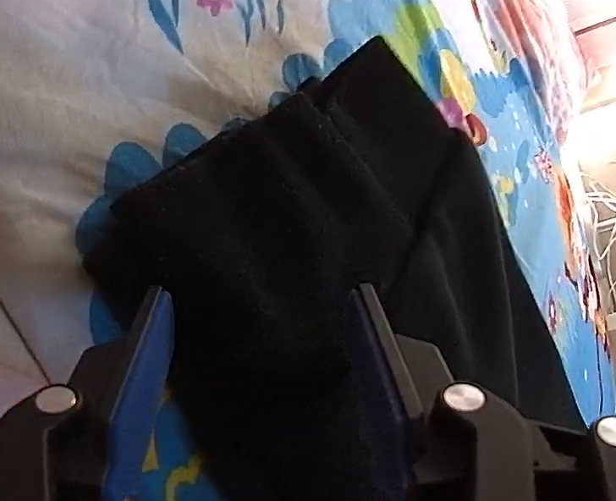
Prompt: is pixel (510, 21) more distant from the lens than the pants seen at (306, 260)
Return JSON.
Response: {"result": true}

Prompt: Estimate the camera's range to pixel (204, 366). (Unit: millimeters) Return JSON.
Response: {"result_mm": 143}

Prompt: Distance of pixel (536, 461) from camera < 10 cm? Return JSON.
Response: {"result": true}

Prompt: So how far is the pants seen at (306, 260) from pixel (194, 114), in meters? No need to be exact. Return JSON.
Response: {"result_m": 0.06}

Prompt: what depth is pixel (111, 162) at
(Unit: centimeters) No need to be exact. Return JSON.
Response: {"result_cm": 14}

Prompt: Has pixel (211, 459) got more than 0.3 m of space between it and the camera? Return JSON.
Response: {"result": false}

